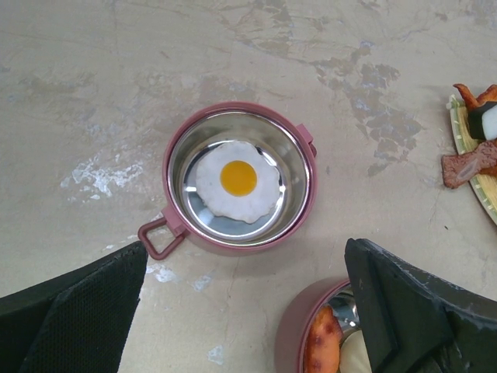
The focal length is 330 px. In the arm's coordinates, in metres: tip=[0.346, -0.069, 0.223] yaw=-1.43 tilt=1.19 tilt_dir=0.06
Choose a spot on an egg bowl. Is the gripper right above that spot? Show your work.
Egg bowl: pixel (231, 122)
Going straight down, the gripper lands at: (218, 278)
Error right in the image ≈ 0.001 m
Error up in the image ≈ 0.152 m
Image right, in the arm's axes = (cos(yaw), sin(yaw)) = (cos(-1.43), sin(-1.43)) = (0.140, -0.990)
Image up, in the arm's axes = (-sin(yaw), cos(yaw)) = (0.990, 0.140)
Move = error right × image right + error up × image up = 0.001 × (0.140, -0.990) + 0.152 × (0.990, 0.140) = (0.151, 0.020) m
Target = tip + move = (0.346, -0.069) + (0.151, 0.020) = (0.497, -0.049) m
Length of the move = √(0.151² + 0.020²) = 0.152 m
Lined up (within 0.02 m)? 0.152 ≥ 0.02, so no
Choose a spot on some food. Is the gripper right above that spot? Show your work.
Food: pixel (462, 166)
Going straight down, the gripper lands at: (218, 278)
Error right in the image ≈ 0.303 m
Error up in the image ≈ 0.144 m
Image right, in the arm's axes = (cos(yaw), sin(yaw)) = (cos(-1.43), sin(-1.43)) = (0.140, -0.990)
Image up, in the arm's axes = (-sin(yaw), cos(yaw)) = (0.990, 0.140)
Move = error right × image right + error up × image up = 0.303 × (0.140, -0.990) + 0.144 × (0.990, 0.140) = (0.185, -0.280) m
Target = tip + move = (0.346, -0.069) + (0.185, -0.280) = (0.531, -0.349) m
Length of the move = √(0.185² + (-0.280)²) = 0.336 m
Lined up (within 0.02 m)? 0.336 ≥ 0.02, so no
